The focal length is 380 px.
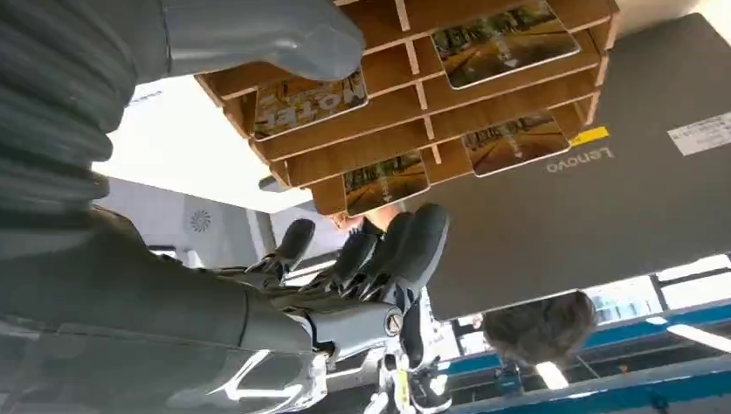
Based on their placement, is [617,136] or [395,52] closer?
[395,52]

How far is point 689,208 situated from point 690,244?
3.4cm

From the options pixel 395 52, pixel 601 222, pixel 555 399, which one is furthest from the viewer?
pixel 555 399

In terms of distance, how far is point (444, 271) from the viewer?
36.0cm

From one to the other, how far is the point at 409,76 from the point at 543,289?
0.236 m

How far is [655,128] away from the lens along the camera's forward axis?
0.362m

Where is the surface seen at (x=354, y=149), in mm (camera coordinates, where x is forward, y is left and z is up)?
(254, 8, 38)

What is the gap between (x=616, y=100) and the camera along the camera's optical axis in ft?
1.266

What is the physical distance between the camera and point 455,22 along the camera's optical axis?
17.3 cm

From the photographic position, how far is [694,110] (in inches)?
14.10

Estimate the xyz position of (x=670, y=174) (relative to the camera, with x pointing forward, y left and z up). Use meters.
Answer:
(0.342, -0.279, 0.030)

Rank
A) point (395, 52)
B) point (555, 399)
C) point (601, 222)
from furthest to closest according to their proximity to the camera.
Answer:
point (555, 399), point (601, 222), point (395, 52)

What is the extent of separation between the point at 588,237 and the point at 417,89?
0.767 feet

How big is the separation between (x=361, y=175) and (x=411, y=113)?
5.4 cm

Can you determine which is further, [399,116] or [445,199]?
[445,199]

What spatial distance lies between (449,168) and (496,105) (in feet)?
0.170

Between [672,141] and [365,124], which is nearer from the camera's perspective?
[365,124]

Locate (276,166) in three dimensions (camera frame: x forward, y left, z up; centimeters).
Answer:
(24.6, 5.8, 2.6)

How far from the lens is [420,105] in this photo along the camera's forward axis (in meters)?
0.222

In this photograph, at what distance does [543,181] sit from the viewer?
37.1cm

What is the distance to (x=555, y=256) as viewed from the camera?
341 millimetres

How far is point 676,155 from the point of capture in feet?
1.138

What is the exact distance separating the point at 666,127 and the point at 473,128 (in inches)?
10.02
